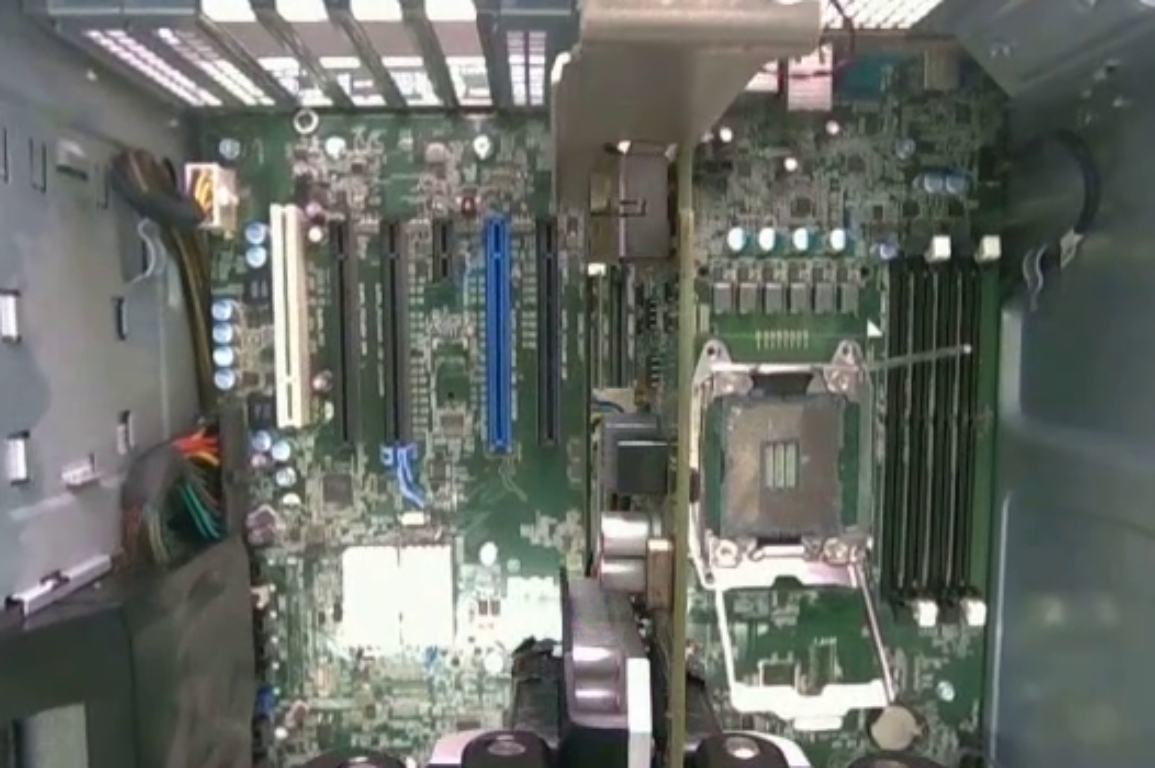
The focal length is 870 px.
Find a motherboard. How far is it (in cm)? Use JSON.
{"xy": [413, 606], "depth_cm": 35.3}
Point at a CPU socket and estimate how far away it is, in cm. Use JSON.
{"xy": [782, 459], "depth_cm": 35.5}
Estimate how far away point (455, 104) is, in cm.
33.4
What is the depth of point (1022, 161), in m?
0.335
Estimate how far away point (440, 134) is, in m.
0.343
